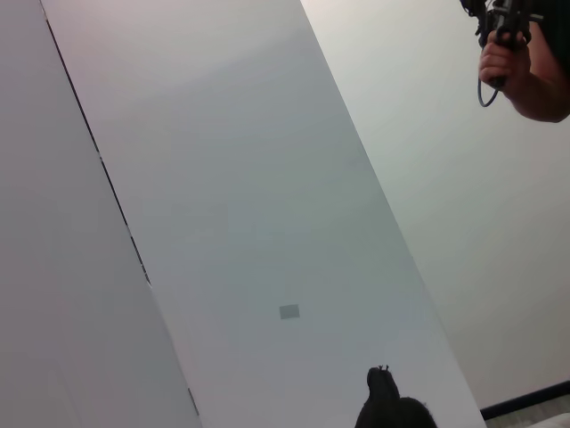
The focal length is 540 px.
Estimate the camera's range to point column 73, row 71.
Around 96.3 cm.
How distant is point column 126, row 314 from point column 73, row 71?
Around 44.6 cm.
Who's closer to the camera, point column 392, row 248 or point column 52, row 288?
Point column 52, row 288.
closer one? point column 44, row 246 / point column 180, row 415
Point column 44, row 246.
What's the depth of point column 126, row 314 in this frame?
Around 82.0 cm.
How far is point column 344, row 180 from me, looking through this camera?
Around 84.2 cm.
